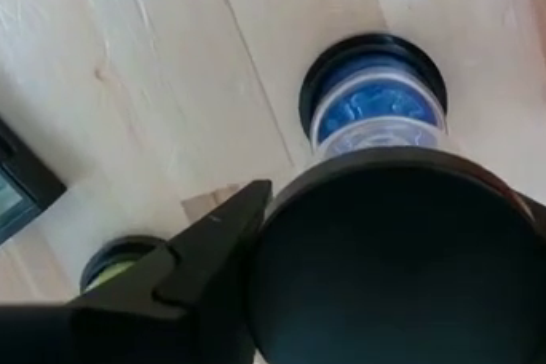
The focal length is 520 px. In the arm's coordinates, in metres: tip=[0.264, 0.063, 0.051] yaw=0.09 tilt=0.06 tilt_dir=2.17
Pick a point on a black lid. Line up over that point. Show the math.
Black lid: pixel (401, 281)
Where the gripper would land: (380, 206)
Gap right in the picture ≈ 0.001 m
Gap up in the picture ≈ 0.008 m (measured parallel to the ground, though from here the point appears below the landing spot)
Picture right, in the arm's axes = (cos(yaw), sin(yaw)) = (cos(0.09), sin(0.09)) = (0.996, 0.090)
Picture up, in the arm's axes = (-sin(yaw), cos(yaw)) = (-0.090, 0.996)
Move = gap right * picture right + gap up * picture up = 0.001 * (0.996, 0.090) + 0.008 * (-0.090, 0.996) = (0.000, 0.008) m
Target = tip + move = (0.264, 0.063) + (0.000, 0.008) = (0.264, 0.071) m
Length of the move = sqrt(0.000^2 + 0.008^2) = 0.008 m
Already lined up (within 0.02 m)? 0.008 < 0.02, so yes
